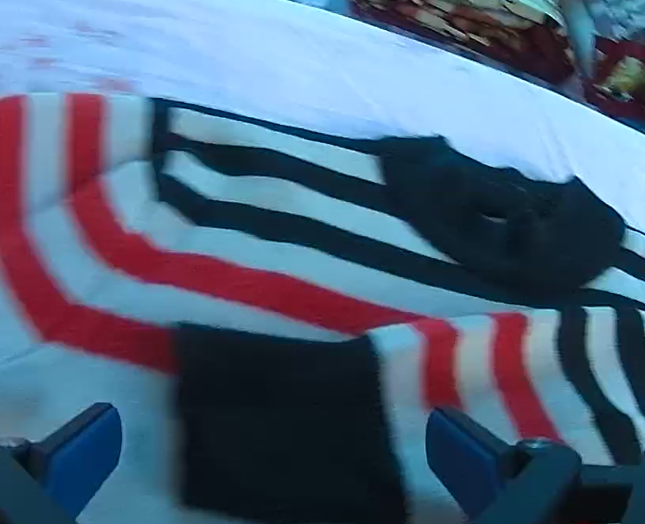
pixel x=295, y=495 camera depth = 17.2 cm
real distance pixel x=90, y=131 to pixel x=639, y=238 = 31.2 cm
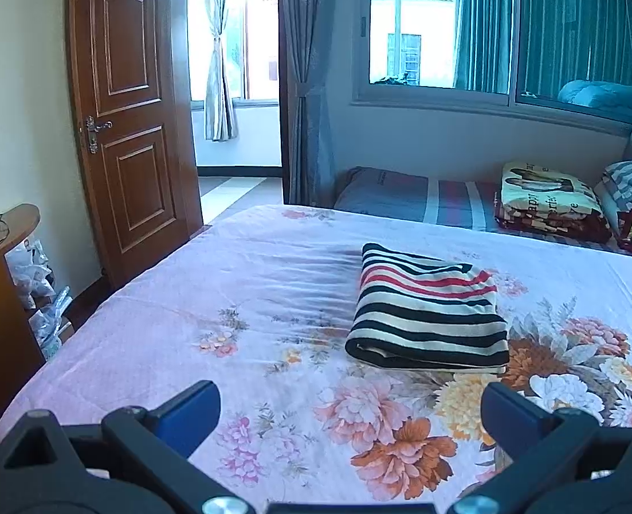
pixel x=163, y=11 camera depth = 218.0 cm
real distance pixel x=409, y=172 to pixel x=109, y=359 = 199.3 cm
